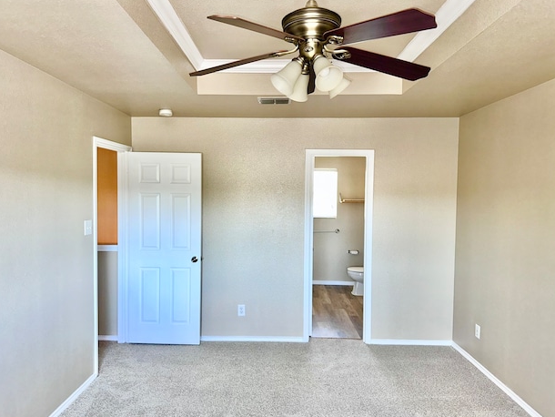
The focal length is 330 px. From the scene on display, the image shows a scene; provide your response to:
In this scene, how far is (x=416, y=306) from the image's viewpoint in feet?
11.3

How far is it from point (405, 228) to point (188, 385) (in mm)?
2469

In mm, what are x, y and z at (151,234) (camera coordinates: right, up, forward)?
(-1262, -260, 3322)

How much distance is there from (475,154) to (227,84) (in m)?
2.29

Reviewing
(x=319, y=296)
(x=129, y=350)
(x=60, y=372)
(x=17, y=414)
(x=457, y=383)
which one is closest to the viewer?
(x=17, y=414)

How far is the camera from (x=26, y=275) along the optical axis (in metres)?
1.99

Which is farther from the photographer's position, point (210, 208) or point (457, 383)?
point (210, 208)

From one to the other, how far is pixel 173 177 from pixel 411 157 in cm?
239

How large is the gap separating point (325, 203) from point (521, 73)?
12.1 ft

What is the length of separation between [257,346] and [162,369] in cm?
93

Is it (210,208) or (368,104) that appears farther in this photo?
(210,208)

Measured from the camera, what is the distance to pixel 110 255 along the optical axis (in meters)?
3.43

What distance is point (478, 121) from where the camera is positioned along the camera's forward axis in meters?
3.04

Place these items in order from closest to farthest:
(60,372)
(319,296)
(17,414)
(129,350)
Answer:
1. (17,414)
2. (60,372)
3. (129,350)
4. (319,296)

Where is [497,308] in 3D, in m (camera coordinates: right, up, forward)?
(1.78, -0.81, 2.73)

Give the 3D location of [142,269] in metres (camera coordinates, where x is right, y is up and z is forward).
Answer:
(-1.37, -0.62, 3.35)

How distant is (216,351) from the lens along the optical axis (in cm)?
322

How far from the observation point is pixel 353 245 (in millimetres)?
5629

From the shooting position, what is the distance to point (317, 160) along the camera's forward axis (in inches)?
220

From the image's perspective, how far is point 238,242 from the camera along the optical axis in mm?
3476

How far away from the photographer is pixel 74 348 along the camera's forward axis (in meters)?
2.47

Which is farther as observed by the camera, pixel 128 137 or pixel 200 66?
pixel 128 137

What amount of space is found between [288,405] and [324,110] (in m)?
2.44
